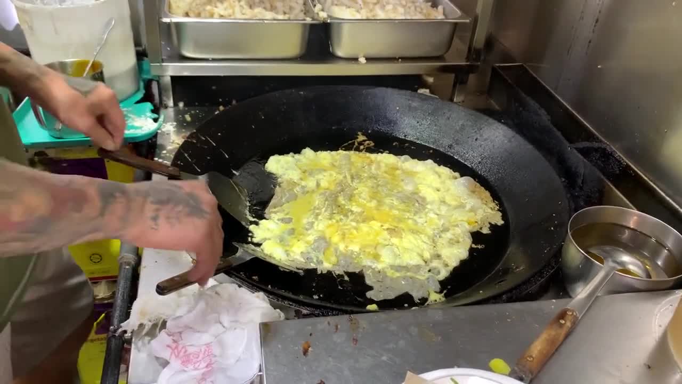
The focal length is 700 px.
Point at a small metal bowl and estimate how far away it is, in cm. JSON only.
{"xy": [79, 68], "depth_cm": 116.6}
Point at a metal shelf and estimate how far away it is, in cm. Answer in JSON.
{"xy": [303, 64], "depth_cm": 130.2}
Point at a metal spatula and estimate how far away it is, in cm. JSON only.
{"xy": [212, 178], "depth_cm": 109.9}
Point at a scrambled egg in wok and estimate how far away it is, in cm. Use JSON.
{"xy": [373, 218], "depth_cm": 114.5}
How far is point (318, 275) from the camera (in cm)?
103.3
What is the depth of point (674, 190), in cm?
109.3
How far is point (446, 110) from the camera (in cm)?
132.9
